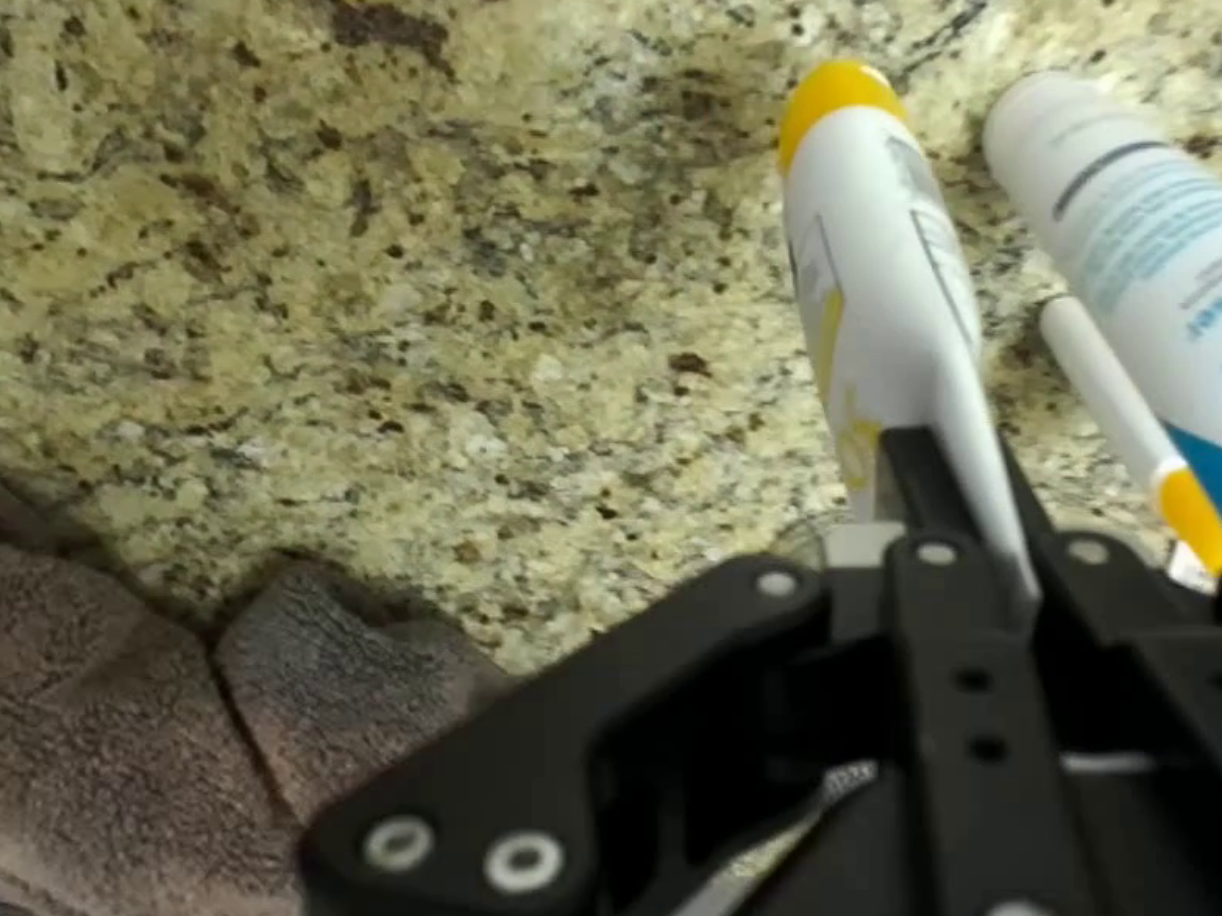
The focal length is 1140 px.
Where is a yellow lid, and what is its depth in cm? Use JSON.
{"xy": [845, 86], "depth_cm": 23.5}
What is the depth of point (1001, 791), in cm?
8.3
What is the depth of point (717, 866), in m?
0.113
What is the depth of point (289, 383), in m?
0.336
